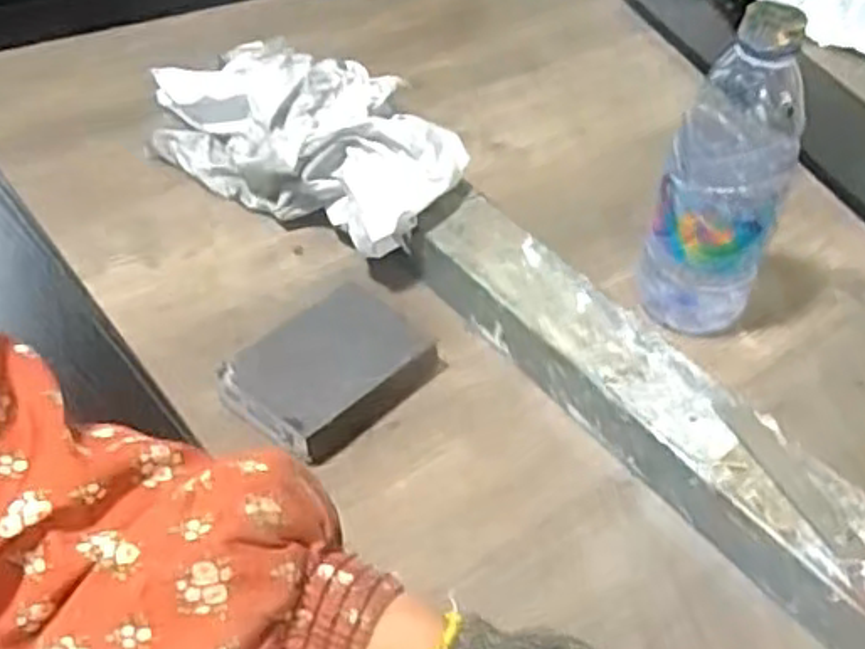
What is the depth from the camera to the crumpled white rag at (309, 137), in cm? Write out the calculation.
Opposite edges: (151, 70), (450, 192)
Real size across the view ≈ 21.1 cm
Size in pixels = sqrt((450 - 151)^2 + (192 - 70)^2) = 323 px
Focal length ≈ 960 px
Distance from the camera = focal length * real size / size in pixels = 960 * 21.1 / 323 = 62.7 cm
